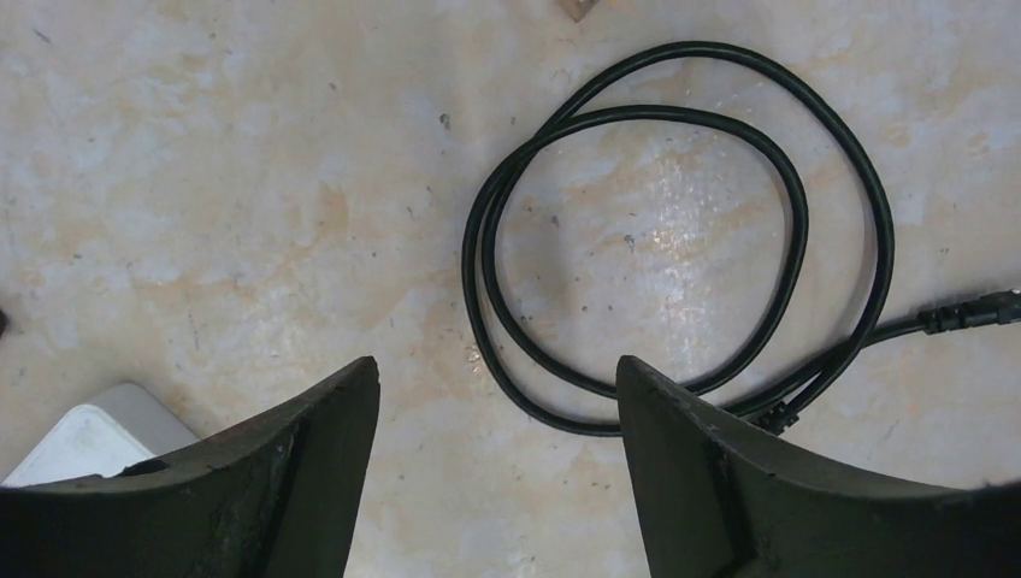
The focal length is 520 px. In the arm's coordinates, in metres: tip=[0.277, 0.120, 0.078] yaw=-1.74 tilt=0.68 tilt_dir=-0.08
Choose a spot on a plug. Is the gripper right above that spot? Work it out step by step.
Plug: pixel (993, 310)
Going straight down, the gripper lands at: (510, 316)
Error right in the picture ≈ 0.185 m
Error up in the picture ≈ 0.005 m
Picture right, in the arm's axes = (cos(yaw), sin(yaw)) = (cos(-1.74), sin(-1.74)) = (-0.168, -0.986)
Picture up, in the arm's axes = (-sin(yaw), cos(yaw)) = (0.986, -0.168)
Move = error right × picture right + error up × picture up = 0.185 × (-0.168, -0.986) + 0.005 × (0.986, -0.168) = (-0.026, -0.183) m
Goal = tip + move = (0.277, 0.120) + (-0.026, -0.183) = (0.251, -0.063) m
Length of the move = √((-0.026)² + (-0.183)²) = 0.185 m
Lined up (within 0.02 m)? 0.185 ≥ 0.02, so no
